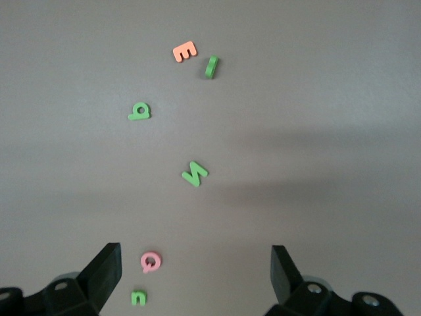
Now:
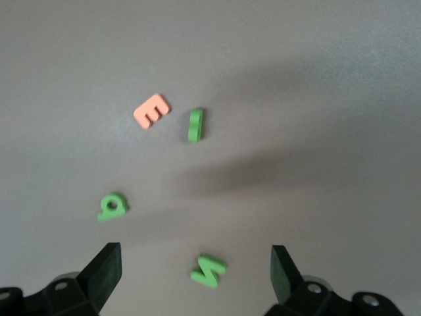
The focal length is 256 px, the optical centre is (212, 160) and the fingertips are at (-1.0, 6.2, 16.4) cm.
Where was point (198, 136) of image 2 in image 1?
[212, 74]
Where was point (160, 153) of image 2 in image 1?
[183, 81]
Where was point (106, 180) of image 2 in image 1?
[141, 93]
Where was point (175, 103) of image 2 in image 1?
[201, 50]
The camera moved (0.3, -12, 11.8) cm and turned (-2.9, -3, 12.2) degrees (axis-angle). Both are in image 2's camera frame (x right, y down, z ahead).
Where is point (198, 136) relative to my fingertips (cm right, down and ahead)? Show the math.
Same point in image 1: (212, 74)
Lens distortion: small
Corrected for the turn = (212, 74) rotated by (2.9, 3, -12.2) degrees = (206, 60)
Parallax in y = 60 - 136 = -76 px
Pixels from centre = 60 - 160 = -100 px
Depth = (focal length × move down - pixels from centre × move ahead) / parallax = (256 × (-12) - (-100) × 11.8) / (-76) = (-3072 - (-1180)) / (-76) = -1892 / (-76) = 24.9 cm
Right of the camera = (x - centre x) × depth / focal length = (198 - 212) × 24.9 / 256 = -1.4 cm
Down from the camera = (y - centre y) × depth / focal length = (136 - 160) × 24.9 / 256 = -2.3 cm
From the fingertips = (right, down, depth) - fingertips = (-1.4, -2.3, 24.9) - (-1.0, 6.2, 16.4) = (-0.4, -8.5, 8.5) cm
Between the fingers? no
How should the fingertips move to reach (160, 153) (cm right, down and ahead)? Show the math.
Same point in image 1: (183, 81)
Lens distortion: small
Corrected for the turn = (183, 81) rotated by (2.9, 3, -12.2) degrees = (178, 74)
Parallax in y = 74 - 153 = -79 px
Pixels from centre = 74 - 160 = -86 px
Depth = (focal length × move down - pixels from centre × move ahead) / parallax = (256 × (-12) - (-86) × 11.8) / (-79) = (-3072 - (-1014.8)) / (-79) = -2057.2 / (-79) = 26.0 cm
Right of the camera = (x - centre x) × depth / focal length = (160 - 212) × 26.0 / 256 = -5.3 cm
Down from the camera = (y - centre y) × depth / focal length = (153 - 160) × 26.0 / 256 = -0.7 cm
From the fingertips = (right, down, depth) - fingertips = (-5.3, -0.7, 26.0) - (-1.0, 6.2, 16.4) = (-4.3, -6.9, 9.6) cm
Between the fingers? no
